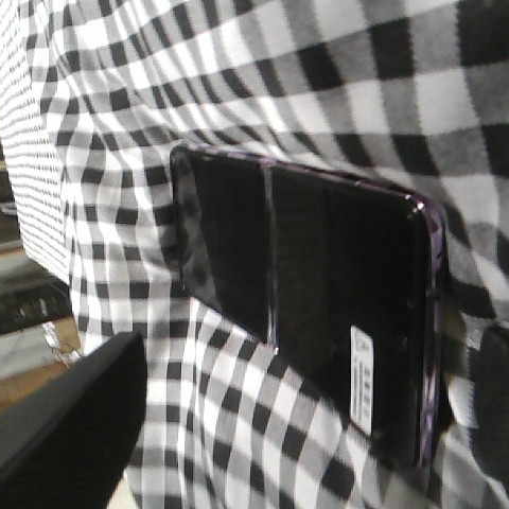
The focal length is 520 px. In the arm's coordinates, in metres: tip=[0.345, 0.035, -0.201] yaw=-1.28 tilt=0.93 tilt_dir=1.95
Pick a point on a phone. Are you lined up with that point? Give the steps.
Phone: pixel (319, 260)
Where the gripper would land if it went straight down: (393, 334)
Error right in the picture ~ -0.034 m
Error up in the picture ~ 0.006 m
Picture right, in the arm's axes = (cos(yaw), sin(yaw)) = (cos(-1.28), sin(-1.28)) = (0.287, -0.958)
Picture up, in the arm's axes = (-sin(yaw), cos(yaw)) = (0.958, 0.287)
Move = error right * picture right + error up * picture up = -0.034 * (0.287, -0.958) + 0.006 * (0.958, 0.287) = (-0.004, 0.034) m
Target = tip + move = (0.345, 0.035) + (-0.004, 0.034) = (0.341, 0.069) m
Distance to move = sqrt((-0.004)**2 + 0.034**2) = 0.034 m
Lined up (within 0.02 m)? 0.034 >= 0.02, so no
